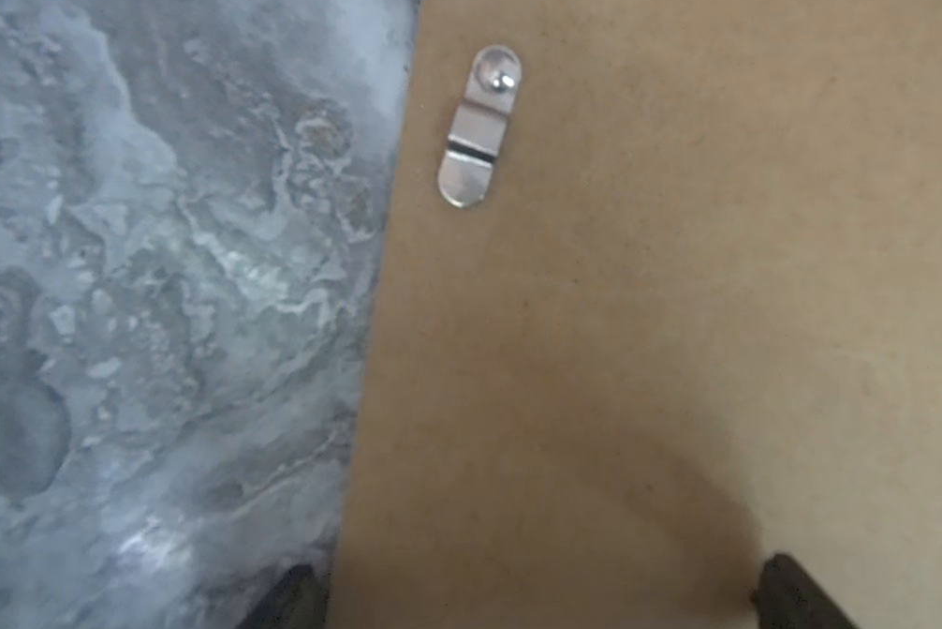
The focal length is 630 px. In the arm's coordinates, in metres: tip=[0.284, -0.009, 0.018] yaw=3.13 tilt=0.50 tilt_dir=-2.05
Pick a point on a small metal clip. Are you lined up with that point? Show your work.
Small metal clip: pixel (481, 118)
Going straight down, the gripper lands at: (524, 571)
Offset right in the picture ≈ -0.007 m
Offset up in the picture ≈ 0.068 m
Picture right, in the arm's axes = (cos(yaw), sin(yaw)) = (cos(3.13), sin(3.13)) = (-1.000, 0.012)
Picture up, in the arm's axes = (-sin(yaw), cos(yaw)) = (-0.012, -1.000)
Move = offset right × picture right + offset up × picture up = -0.007 × (-1.000, 0.012) + 0.068 × (-0.012, -1.000) = (0.006, -0.068) m
Goal = tip + move = (0.284, -0.009) + (0.006, -0.068) = (0.290, -0.077) m
Length of the move = √(0.006² + (-0.068)²) = 0.068 m
Lined up (within 0.02 m)? 0.068 ≥ 0.02, so no
